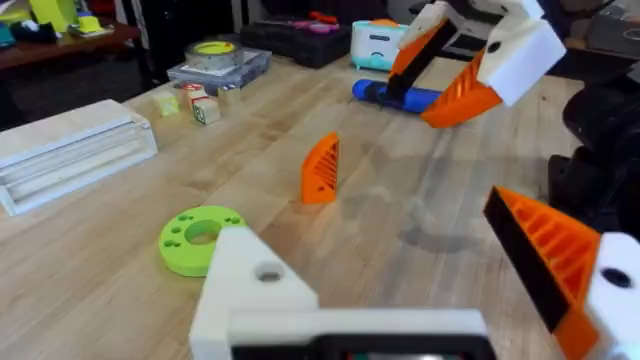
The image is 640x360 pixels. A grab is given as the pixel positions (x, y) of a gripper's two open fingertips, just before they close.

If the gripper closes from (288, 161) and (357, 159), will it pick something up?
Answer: Yes

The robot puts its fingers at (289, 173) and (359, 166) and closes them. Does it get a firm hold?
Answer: No

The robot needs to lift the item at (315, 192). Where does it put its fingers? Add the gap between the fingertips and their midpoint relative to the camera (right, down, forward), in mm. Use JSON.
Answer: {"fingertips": [[298, 160], [347, 159]], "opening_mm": 56, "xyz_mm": [7, -27, 419]}

